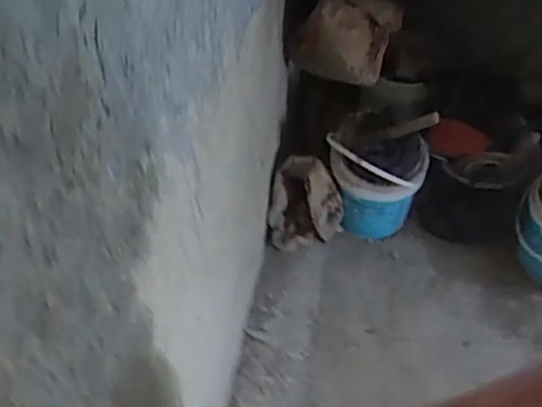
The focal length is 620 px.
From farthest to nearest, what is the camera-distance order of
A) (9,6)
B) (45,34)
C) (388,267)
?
(388,267) > (45,34) > (9,6)

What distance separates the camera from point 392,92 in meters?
1.738

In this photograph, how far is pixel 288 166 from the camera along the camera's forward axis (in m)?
1.791

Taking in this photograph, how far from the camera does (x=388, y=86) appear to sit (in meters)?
1.703

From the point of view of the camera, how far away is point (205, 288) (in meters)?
1.415

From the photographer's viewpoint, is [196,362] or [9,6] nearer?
[9,6]

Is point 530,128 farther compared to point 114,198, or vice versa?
point 530,128

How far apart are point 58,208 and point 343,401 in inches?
44.84

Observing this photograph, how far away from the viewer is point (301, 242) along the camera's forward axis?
1801mm

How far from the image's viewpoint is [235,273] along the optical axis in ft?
4.845

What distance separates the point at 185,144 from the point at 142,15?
234 millimetres

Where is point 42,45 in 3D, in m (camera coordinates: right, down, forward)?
(-0.207, -0.143, 0.571)

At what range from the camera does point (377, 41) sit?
156.4cm

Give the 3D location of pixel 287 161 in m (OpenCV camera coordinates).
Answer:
(0.047, -0.121, 1.777)

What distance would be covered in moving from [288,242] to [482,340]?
604 mm

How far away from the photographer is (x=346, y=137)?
5.293 feet

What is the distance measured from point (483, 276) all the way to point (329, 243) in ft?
1.485

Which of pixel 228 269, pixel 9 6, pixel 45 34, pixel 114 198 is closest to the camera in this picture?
pixel 9 6

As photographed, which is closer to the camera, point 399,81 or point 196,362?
point 196,362

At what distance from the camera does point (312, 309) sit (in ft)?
5.557

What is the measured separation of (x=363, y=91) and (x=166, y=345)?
2.817 feet

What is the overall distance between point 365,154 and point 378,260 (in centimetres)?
34.7

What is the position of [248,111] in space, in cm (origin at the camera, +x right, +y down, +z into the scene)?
(-5.6, -23.0, 154.1)
